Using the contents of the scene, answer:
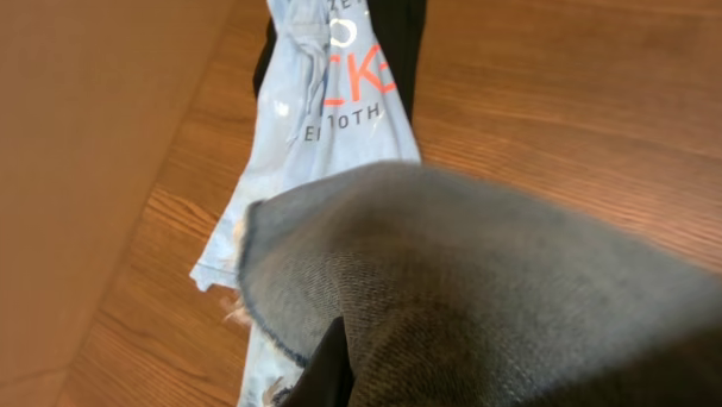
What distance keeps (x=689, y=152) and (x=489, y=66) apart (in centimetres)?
18.5

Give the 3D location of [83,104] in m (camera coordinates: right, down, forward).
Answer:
(-0.286, -0.103, 0.395)

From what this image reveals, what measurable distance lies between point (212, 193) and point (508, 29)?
37.4cm

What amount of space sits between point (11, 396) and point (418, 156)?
0.54m

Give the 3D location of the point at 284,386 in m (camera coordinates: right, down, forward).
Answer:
(-0.068, 0.162, 0.343)

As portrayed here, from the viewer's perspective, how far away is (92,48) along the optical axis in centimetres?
38.3

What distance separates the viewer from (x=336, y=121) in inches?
15.63

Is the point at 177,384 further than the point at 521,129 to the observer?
Yes

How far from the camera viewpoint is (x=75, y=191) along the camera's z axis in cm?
42.0

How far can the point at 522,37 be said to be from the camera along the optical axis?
37.9 cm

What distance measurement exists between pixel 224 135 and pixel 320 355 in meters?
0.45

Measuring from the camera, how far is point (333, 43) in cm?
41.4

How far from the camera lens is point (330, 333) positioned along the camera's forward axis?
8.3 centimetres

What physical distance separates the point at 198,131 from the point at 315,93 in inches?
7.38

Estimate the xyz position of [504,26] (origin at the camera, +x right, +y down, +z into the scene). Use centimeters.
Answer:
(14.5, -17.9, 38.7)

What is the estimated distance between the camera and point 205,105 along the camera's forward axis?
0.49m

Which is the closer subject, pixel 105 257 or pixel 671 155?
pixel 671 155

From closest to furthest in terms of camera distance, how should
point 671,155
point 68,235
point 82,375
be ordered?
point 671,155
point 68,235
point 82,375

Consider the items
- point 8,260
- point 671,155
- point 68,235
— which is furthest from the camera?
point 68,235

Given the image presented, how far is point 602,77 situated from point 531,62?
0.210 ft

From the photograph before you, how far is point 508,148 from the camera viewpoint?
362 mm

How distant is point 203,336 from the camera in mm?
428

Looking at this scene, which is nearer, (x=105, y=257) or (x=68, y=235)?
(x=68, y=235)
